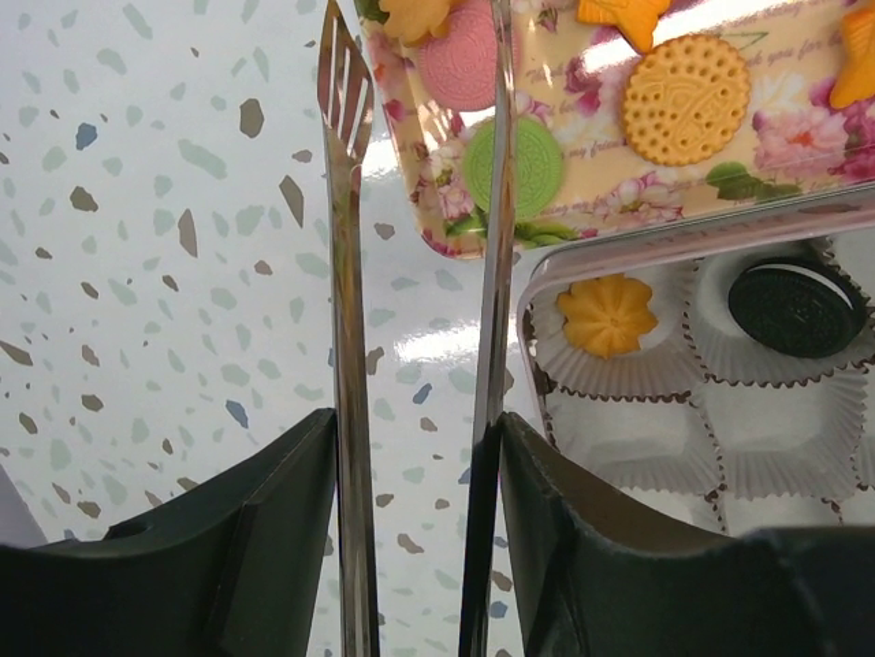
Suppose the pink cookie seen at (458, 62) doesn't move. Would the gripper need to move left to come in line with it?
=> No.
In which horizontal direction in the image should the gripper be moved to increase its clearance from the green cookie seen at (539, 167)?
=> Left.
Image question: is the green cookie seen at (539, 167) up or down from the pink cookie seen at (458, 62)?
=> Down.
